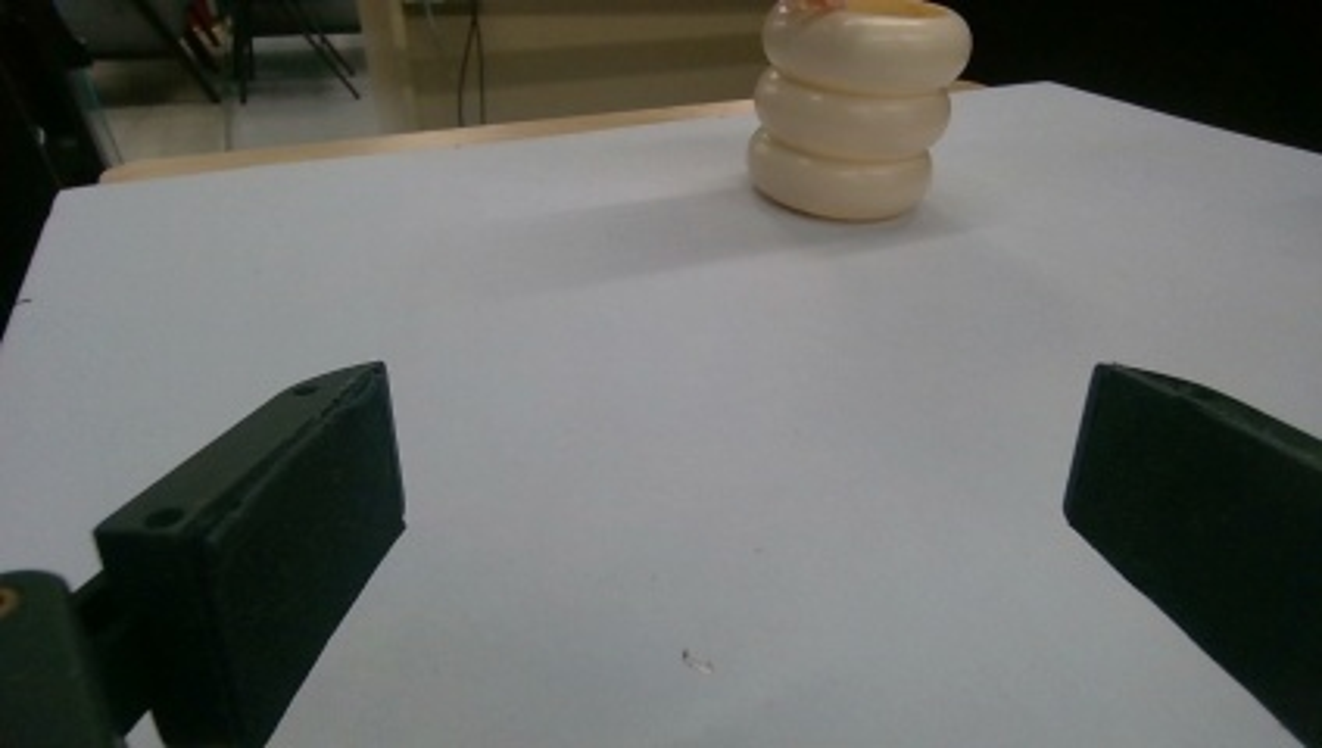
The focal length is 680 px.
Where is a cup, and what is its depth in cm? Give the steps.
Position in the image: (849, 116)
Edge pixels: (755, 92), (946, 120)
Span in the image = sqrt((946 - 755)**2 + (120 - 92)**2) = 193 px
Actual span ~ 9.8 cm
Distance = focal length * actual span / span in the image = 680 * 9.8 / 193 = 34.5 cm
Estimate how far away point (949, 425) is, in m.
0.23
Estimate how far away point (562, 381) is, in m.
0.24
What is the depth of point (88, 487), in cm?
19.1
